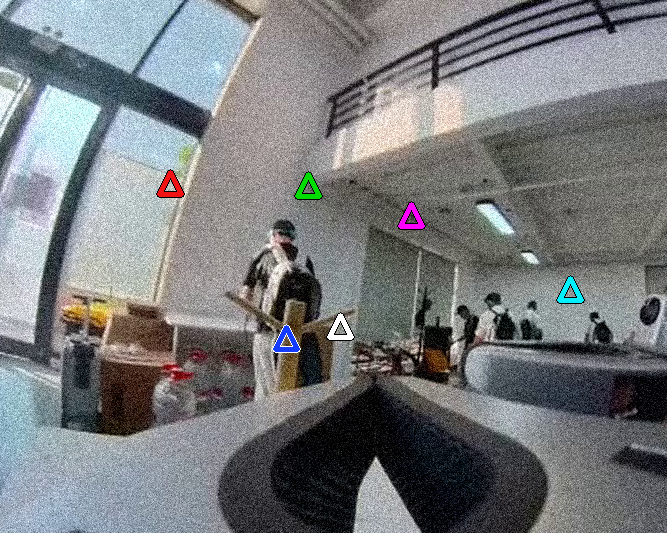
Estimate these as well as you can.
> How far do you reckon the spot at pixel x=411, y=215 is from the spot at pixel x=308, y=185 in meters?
2.13 meters
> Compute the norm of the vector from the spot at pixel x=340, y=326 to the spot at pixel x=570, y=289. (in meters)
4.48 meters
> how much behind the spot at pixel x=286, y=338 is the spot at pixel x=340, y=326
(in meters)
3.35 meters
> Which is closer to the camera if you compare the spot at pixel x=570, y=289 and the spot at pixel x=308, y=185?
the spot at pixel x=308, y=185
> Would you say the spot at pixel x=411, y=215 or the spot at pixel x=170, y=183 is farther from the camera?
the spot at pixel x=411, y=215
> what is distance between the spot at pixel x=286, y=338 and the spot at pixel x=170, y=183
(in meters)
2.87 meters
